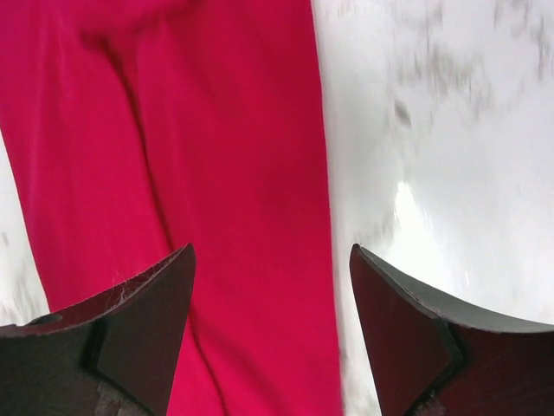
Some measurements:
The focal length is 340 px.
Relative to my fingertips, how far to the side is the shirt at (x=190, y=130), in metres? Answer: 0.049 m to the left
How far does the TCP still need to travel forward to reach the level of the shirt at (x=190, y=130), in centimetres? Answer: 8.7 cm
